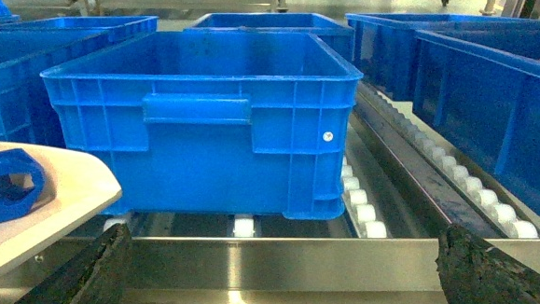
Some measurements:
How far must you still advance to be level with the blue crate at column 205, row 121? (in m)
About 0.248 m
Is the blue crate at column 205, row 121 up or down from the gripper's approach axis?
Down
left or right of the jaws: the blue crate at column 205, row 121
Left
